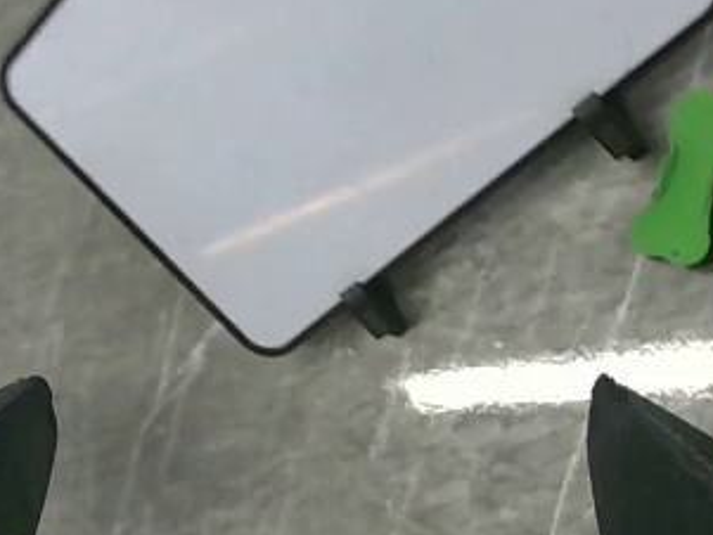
Along the camera's viewing axis, pixel column 65, row 301 is 67.3 centimeters out.
Seen from the camera, pixel column 249, row 114 lies at a depth of 45.8 centimeters.
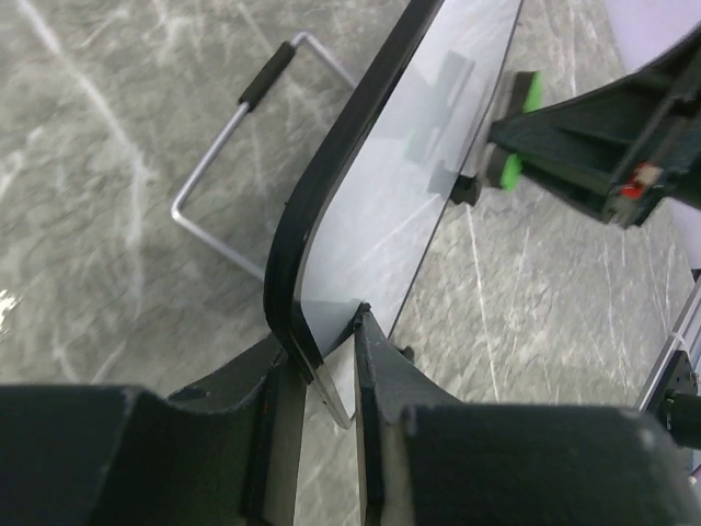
Along the camera's viewing axis, pixel column 554, row 261 is 42.8 centimeters out.
Seen from the camera, pixel column 492, row 468 lies at a depth of 3.1 centimeters.
